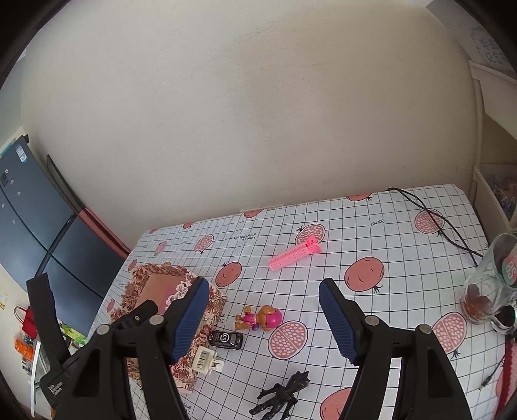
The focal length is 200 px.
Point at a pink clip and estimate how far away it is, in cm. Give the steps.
Pixel: (309, 247)
Edge pixels: (268, 263), (318, 243)
Size in the image = √((318 - 268)² + (263 - 243)²) = 54 px
Real size ≈ 10.2 cm
Depth = focal length · real size / size in the image = 200 · 10.2 / 54 = 37.8 cm
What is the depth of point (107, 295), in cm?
68.9
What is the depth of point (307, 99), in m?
0.351
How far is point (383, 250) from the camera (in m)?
0.305
